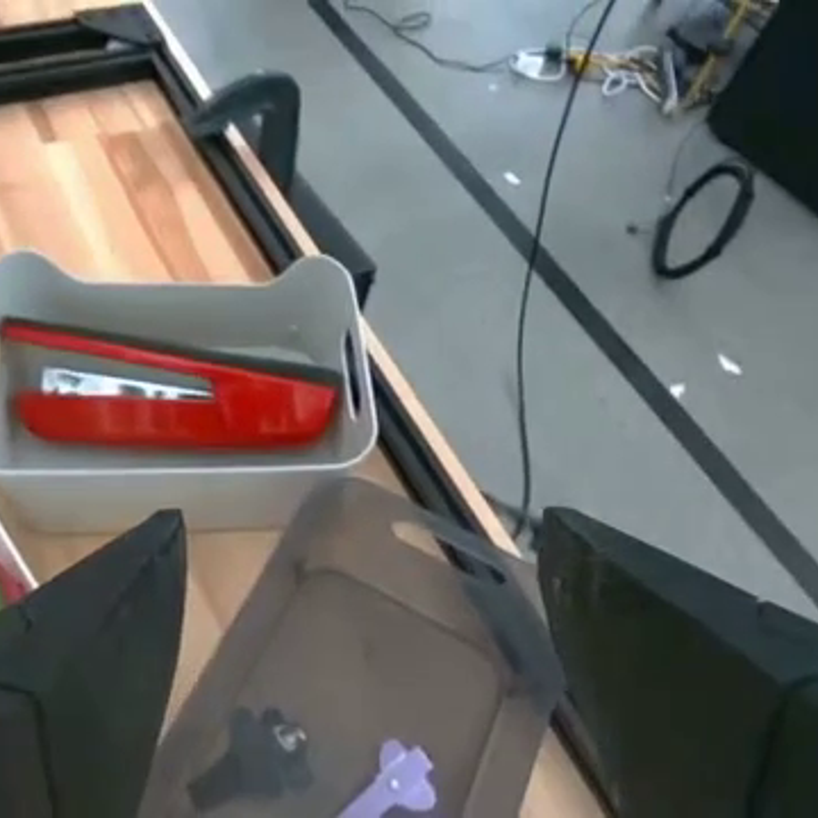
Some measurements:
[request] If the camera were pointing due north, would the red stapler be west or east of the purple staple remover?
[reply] west
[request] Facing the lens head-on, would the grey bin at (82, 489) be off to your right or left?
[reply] right
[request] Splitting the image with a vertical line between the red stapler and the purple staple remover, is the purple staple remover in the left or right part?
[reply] right
